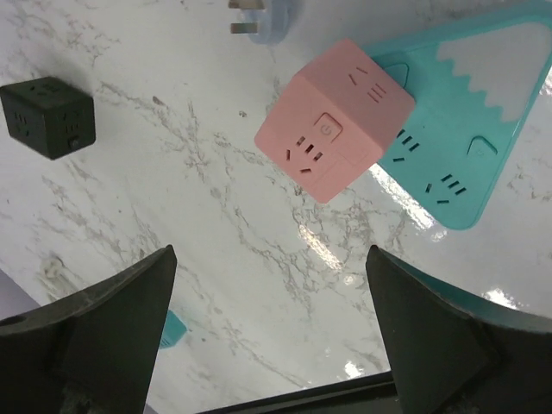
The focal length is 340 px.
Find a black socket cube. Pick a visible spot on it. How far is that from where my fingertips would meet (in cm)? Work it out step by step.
Where the fingertips would meet: at (270, 254), depth ≈ 14.9 cm
Black socket cube: at (48, 114), depth ≈ 32.3 cm
Forward = object depth - fingertip depth = 32.3 - 14.9 = 17.4 cm
Right of the fingertips ≈ -21.6 cm
Down from the fingertips ≈ -11.1 cm
Straight-line distance = √(forward² + right² + down²) = √(17.4² + (-21.6)² + (-11.1)²) = 29.9 cm
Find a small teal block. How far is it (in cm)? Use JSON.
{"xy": [175, 329], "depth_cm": 51.6}
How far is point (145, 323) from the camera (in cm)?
11.5
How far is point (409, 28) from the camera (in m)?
0.21
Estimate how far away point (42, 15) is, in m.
0.33
